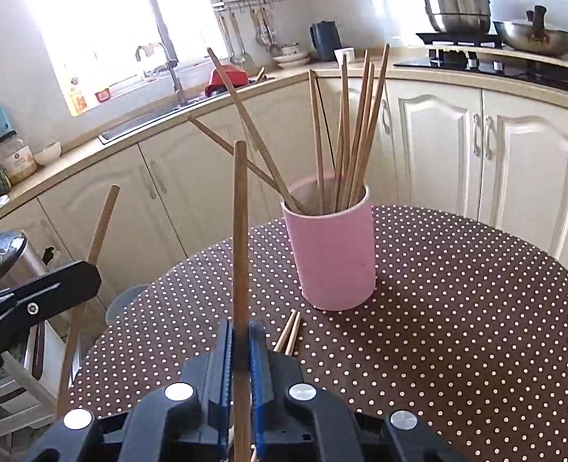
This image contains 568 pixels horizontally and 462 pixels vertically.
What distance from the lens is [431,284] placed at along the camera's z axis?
1.017 feet

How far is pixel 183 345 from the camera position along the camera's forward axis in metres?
0.311

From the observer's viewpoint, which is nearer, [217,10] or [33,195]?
[33,195]

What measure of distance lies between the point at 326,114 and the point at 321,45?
490mm

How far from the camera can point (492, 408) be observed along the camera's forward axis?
18.6 centimetres

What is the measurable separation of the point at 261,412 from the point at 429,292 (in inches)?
11.01

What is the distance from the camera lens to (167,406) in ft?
0.213

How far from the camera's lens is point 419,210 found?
425 mm

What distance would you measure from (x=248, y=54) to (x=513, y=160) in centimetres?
153.3

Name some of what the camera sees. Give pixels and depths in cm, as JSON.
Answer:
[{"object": "pink cup", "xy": [331, 259], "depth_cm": 27.9}]

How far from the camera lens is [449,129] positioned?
982 millimetres

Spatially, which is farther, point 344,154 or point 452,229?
point 452,229

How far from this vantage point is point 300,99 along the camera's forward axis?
4.568ft

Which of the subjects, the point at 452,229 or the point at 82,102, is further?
the point at 82,102

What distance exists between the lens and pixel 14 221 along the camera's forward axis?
2.854ft

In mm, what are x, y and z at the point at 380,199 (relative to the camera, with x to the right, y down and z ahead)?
(452, -148, 1479)

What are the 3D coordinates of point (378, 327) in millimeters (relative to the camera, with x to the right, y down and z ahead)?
(89, 87, 284)

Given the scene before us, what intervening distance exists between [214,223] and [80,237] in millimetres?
559
